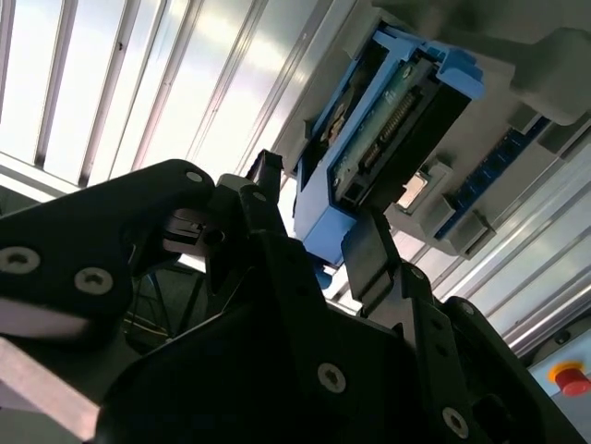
Seen from the camera, the disk located at (374, 139) lies at a depth of 153 millimetres.
Between point (468, 82) and point (205, 24), the one that lies farther from the camera is point (205, 24).
From the look of it, point (350, 21) is 261 millimetres from the camera.
In this image, point (88, 81) is behind point (150, 179) by roughly 198 millimetres.
Between point (334, 285) and point (300, 112), the more distant from the lens is point (334, 285).
A straight line from point (150, 179) to the disk located at (374, 139) would be 95 millimetres long.
